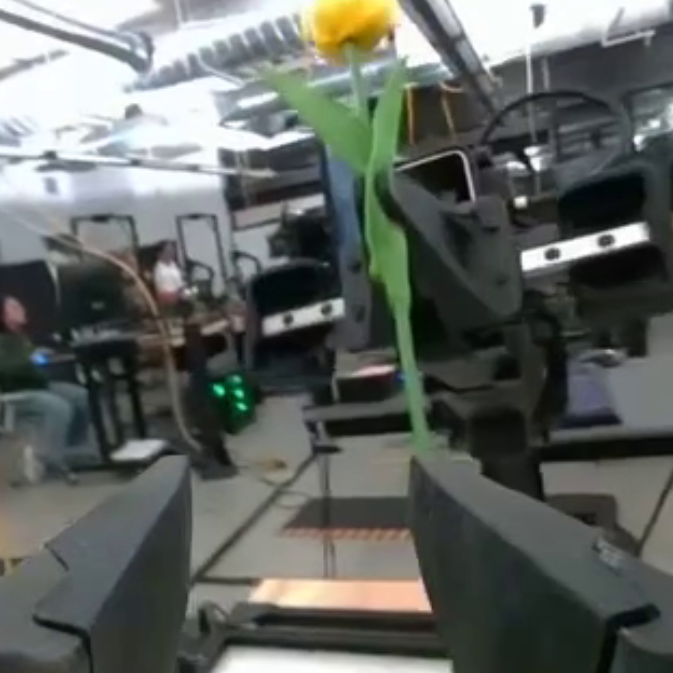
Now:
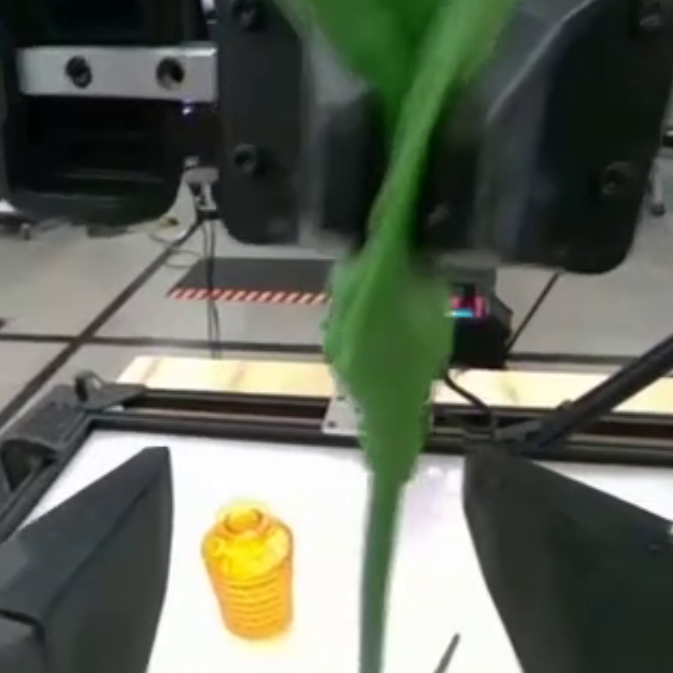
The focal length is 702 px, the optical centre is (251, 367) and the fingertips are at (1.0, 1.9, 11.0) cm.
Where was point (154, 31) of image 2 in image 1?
[321, 294]
